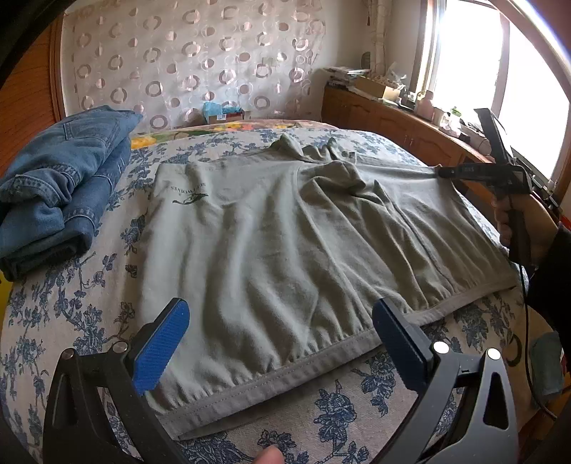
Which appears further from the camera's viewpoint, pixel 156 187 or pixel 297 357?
pixel 156 187

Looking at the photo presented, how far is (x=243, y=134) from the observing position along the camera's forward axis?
34.5 centimetres

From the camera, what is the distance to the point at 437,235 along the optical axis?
0.189m

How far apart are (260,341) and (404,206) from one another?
214mm

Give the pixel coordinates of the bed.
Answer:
(71,303)

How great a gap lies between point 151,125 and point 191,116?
36.7 centimetres

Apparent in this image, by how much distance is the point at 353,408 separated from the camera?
9.1cm

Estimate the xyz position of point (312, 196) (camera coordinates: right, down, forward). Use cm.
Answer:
(3.2, -4.4, 20.9)

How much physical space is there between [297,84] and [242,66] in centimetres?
52.8

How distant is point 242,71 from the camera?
4.683 ft

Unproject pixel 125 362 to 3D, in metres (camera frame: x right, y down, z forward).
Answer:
(-0.055, 0.043, 0.056)

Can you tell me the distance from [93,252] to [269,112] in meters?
1.988

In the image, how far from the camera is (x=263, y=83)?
5.087 ft

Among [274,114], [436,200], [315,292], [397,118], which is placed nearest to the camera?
[315,292]

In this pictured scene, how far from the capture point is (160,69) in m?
1.150

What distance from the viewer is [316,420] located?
0.284ft

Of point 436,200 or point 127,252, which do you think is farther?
point 436,200

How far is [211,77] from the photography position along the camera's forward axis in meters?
1.381
